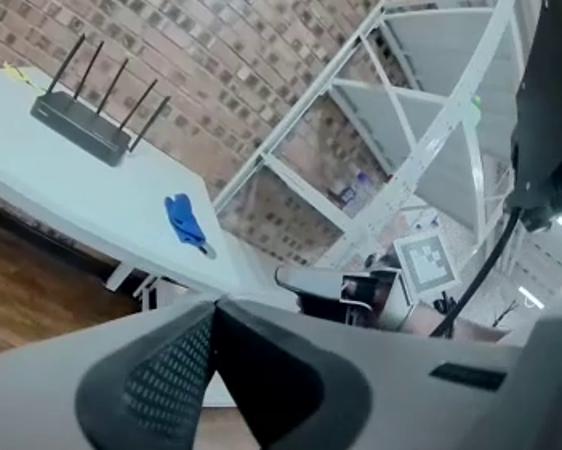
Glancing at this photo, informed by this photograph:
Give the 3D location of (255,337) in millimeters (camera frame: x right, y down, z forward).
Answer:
(-8, 41, 87)

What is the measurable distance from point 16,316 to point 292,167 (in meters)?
1.394

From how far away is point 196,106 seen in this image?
823 mm

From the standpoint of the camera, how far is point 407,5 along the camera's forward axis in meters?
0.774

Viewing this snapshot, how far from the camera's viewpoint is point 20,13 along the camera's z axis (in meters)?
0.308

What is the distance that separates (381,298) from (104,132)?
0.661 metres

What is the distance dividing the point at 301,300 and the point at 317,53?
3.471 feet

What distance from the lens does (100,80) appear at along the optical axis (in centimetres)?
60.2

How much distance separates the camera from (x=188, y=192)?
2.478 feet

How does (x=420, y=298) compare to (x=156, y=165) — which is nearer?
(x=420, y=298)

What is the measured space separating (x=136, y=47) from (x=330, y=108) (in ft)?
2.955

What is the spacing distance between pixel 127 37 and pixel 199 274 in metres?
0.837

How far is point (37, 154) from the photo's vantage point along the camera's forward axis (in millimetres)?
287

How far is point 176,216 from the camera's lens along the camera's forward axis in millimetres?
524

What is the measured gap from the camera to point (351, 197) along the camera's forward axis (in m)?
1.174

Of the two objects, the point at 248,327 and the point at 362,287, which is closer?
the point at 248,327

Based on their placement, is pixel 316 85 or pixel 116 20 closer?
pixel 116 20

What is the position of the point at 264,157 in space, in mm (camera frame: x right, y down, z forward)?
(-61, -281, 995)

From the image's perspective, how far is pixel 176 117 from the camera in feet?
2.672

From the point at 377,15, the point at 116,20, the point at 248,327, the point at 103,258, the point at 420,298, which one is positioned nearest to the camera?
the point at 248,327

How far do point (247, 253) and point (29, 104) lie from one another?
106.9 centimetres

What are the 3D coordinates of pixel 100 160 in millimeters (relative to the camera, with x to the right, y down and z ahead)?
(-424, -141, 452)

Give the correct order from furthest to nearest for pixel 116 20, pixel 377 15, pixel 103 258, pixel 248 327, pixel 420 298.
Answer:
pixel 103 258 > pixel 377 15 > pixel 116 20 > pixel 420 298 > pixel 248 327
